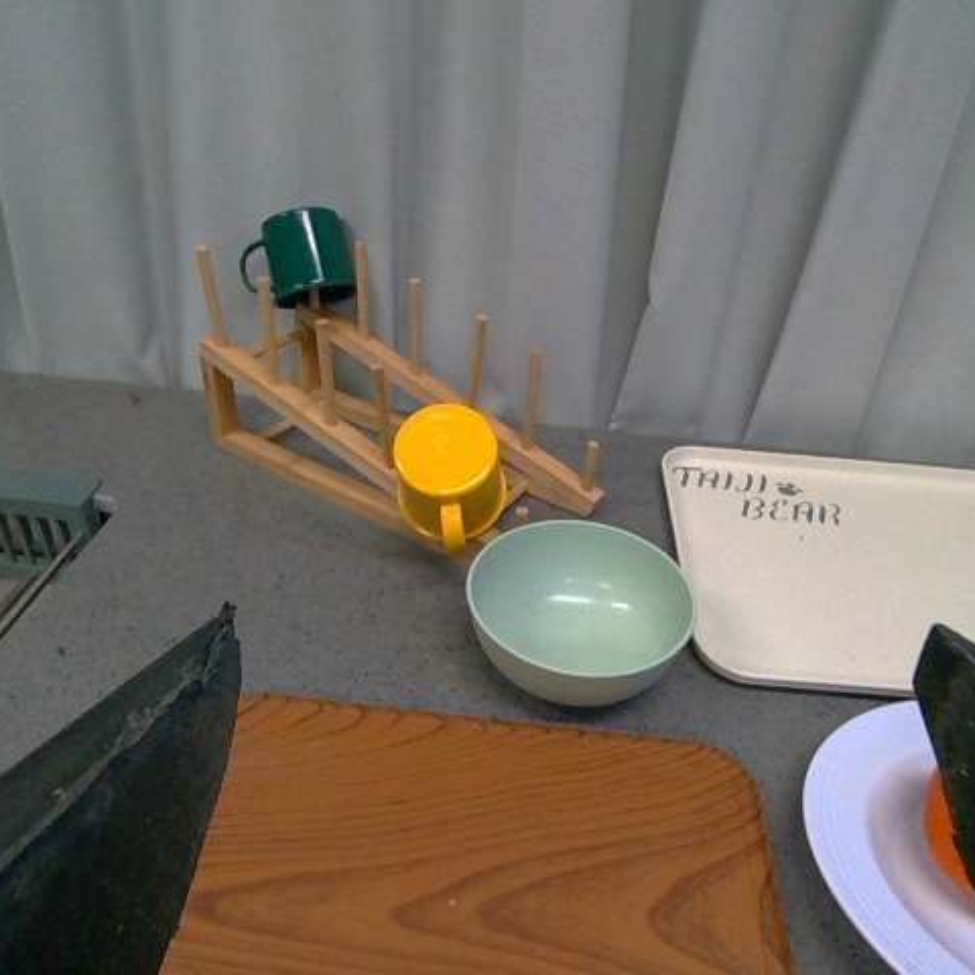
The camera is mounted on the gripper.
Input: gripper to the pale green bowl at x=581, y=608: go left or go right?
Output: right
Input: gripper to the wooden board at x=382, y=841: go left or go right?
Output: left
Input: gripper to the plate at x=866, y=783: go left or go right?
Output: right
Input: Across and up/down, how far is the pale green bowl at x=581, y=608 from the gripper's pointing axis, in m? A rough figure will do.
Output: 0.05m to the right, 0.26m down
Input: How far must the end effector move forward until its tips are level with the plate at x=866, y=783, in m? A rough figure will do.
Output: 0.21m
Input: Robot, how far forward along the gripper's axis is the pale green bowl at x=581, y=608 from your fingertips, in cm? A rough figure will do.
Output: 35cm
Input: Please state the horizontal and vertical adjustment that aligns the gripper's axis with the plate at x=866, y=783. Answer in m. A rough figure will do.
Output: 0.18m to the right, 0.27m down
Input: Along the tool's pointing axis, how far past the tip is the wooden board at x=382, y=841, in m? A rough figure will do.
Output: 0.18m
